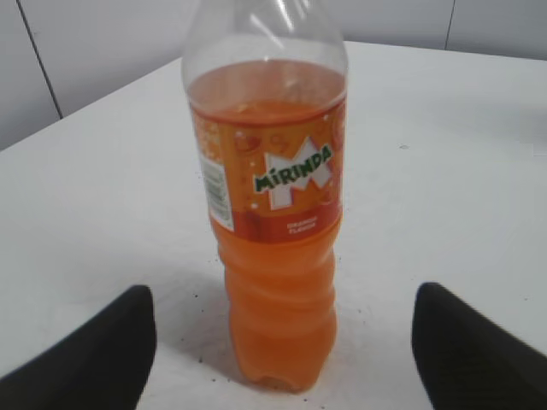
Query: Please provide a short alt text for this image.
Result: A Mirinda orange drink bottle on a white surface between two dark gripper fingers.
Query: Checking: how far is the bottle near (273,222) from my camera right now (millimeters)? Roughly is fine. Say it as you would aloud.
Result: One hundred sixty-two millimetres
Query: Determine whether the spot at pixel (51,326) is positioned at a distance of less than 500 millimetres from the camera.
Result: Yes
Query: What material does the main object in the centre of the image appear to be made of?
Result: Clear plastic
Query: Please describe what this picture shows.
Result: A partly filled bottle of orange Mirinda stands on a white surface, with its top out of view and two dark, blurred gripper fingers at the lower corners.
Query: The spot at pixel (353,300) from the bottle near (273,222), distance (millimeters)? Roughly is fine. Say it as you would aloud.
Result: One hundred forty-one millimetres
